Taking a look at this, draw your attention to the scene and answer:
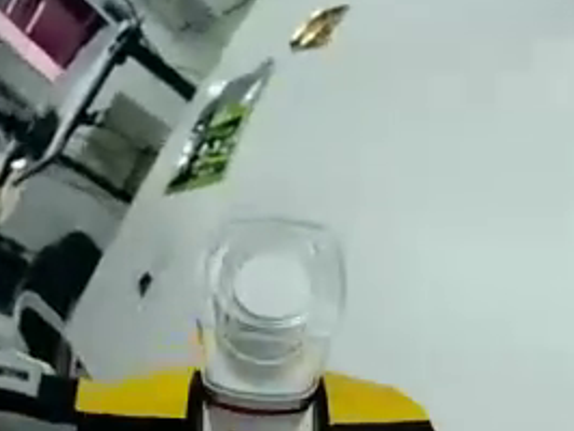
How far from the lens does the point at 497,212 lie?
0.661 feet

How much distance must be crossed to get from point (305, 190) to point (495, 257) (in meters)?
0.155

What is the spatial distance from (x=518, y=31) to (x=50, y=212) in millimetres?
1737

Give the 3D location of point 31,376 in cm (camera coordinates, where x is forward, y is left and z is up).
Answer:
(21.4, 13.8, -9.4)

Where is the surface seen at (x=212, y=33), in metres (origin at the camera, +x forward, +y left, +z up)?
(3.453, 0.593, 1.474)

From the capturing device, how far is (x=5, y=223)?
4.965 ft

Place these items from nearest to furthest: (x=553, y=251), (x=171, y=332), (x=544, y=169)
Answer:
(x=553, y=251) → (x=544, y=169) → (x=171, y=332)

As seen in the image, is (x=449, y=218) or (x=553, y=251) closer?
(x=553, y=251)

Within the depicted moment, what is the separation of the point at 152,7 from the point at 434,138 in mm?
4475

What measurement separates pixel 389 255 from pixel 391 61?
0.164 metres

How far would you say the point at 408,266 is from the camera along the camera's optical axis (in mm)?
224

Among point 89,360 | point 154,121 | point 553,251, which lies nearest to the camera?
point 553,251

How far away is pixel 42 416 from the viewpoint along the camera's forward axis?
21.2cm

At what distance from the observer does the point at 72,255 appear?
1416 mm

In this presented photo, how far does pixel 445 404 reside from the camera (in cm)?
17.1

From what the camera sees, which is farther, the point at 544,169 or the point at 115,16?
the point at 115,16

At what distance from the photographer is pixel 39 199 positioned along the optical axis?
1572 millimetres

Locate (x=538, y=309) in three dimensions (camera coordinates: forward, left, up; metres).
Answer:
(0.164, -0.103, -0.040)

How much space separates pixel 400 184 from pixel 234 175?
0.185 metres

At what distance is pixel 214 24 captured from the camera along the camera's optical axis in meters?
3.555

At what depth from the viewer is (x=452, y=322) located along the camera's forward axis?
190 mm

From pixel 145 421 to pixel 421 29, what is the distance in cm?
32.5

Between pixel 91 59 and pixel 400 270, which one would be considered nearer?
pixel 400 270
